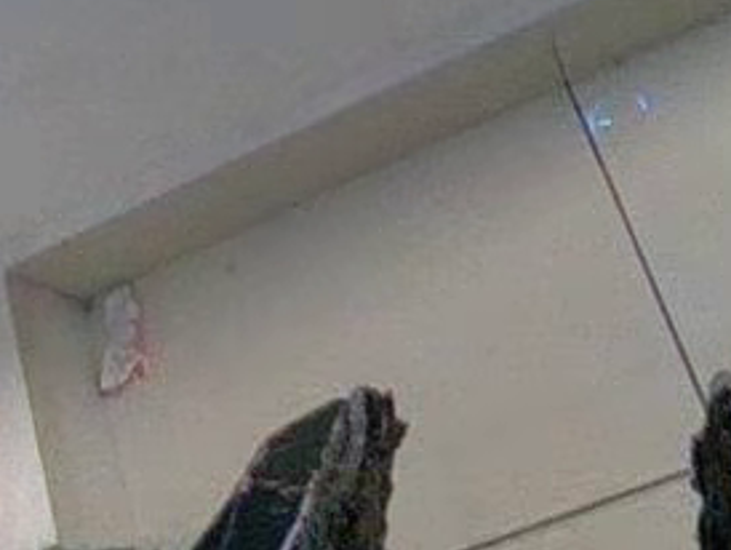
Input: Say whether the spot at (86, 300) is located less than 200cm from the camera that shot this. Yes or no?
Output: Yes.
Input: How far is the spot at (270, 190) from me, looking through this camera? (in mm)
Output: About 804mm.
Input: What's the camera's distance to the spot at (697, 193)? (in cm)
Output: About 73.2cm.
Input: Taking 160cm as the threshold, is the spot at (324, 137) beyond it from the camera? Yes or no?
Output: No.
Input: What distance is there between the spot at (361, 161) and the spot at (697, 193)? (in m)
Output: About 0.240m.
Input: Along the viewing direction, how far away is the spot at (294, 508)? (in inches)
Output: About 3.5in.
